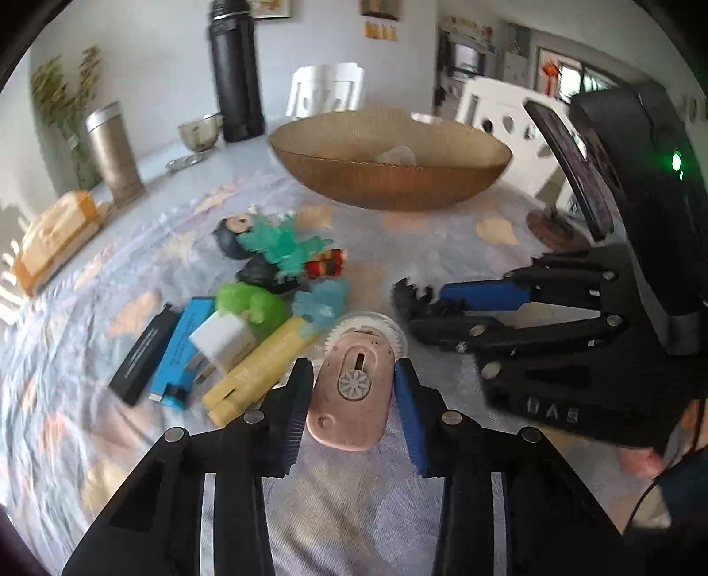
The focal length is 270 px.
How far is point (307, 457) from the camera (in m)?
0.12
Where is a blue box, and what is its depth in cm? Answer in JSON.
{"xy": [177, 350], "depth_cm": 14.2}
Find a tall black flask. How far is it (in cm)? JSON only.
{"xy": [235, 75], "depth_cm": 39.7}
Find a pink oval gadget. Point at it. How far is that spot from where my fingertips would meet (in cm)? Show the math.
Where the fingertips would meet: at (350, 367), depth ≈ 13.1 cm
Pink oval gadget: at (350, 412), depth ≈ 10.7 cm
Ahead = object depth − fingertip depth = 10.7 − 13.1 = -2.4 cm
Right of the fingertips ≈ 0.0 cm
Down from the fingertips ≈ 1.4 cm
Straight-line distance = √(ahead² + right² + down²) = √((-2.4)² + 0.0² + 1.4²) = 2.8 cm
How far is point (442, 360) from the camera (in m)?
0.15
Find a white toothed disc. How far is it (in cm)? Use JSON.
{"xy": [376, 326], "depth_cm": 15.2}
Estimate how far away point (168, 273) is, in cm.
20.8
